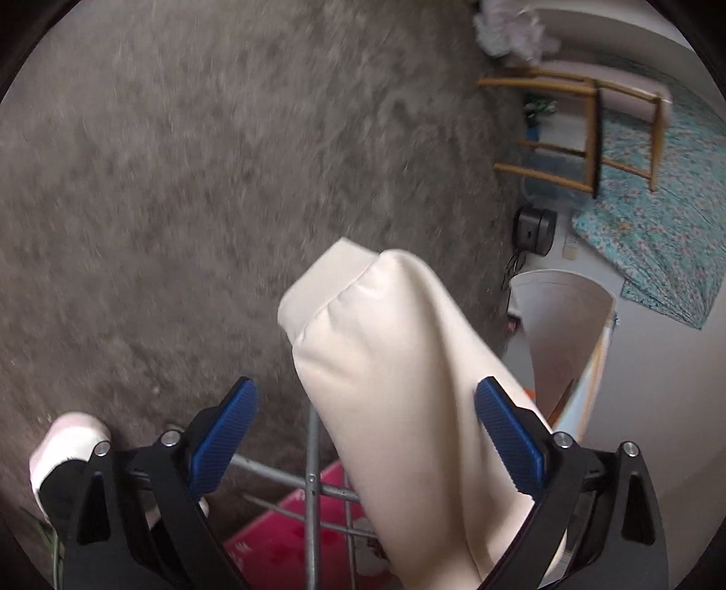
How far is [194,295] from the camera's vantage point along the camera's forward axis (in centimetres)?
37.2

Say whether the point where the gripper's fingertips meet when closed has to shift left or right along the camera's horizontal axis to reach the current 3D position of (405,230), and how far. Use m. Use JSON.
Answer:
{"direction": "right", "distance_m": 0.103}

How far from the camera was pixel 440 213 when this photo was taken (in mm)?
728

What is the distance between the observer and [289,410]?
60.6 cm

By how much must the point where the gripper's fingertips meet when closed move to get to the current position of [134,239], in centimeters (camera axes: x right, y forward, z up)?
(-30.7, 14.4, 12.4)

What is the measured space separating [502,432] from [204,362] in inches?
18.40

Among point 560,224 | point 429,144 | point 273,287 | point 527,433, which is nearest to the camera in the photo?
point 527,433

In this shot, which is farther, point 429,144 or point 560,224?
point 560,224

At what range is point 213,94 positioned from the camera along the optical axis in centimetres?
26.2

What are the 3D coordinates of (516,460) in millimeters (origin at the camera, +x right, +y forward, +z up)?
(51, 72, -52)

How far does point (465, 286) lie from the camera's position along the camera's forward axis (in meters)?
1.022

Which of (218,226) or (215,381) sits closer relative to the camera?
(218,226)

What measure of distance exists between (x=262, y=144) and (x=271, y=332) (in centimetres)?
33.0

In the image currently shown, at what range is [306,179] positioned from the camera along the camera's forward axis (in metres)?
0.431

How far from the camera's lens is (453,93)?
57.2 centimetres

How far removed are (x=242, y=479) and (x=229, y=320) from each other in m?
0.447

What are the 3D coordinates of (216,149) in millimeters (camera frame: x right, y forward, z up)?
(-206, 307, 220)

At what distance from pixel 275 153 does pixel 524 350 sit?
2.223 meters

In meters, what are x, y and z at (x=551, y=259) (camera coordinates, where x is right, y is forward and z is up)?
(1.183, 1.451, 0.292)

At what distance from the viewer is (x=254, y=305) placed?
456 millimetres

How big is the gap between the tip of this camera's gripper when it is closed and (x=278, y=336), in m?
0.419

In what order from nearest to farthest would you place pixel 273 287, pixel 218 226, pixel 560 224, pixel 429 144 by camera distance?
pixel 218 226 → pixel 273 287 → pixel 429 144 → pixel 560 224

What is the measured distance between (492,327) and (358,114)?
1.421 m

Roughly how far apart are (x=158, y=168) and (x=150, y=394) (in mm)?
355

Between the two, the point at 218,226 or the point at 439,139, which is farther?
the point at 439,139

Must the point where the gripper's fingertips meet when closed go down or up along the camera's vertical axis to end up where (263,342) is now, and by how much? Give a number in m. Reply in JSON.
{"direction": "down", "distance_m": 0.034}

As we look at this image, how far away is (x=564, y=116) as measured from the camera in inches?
34.27
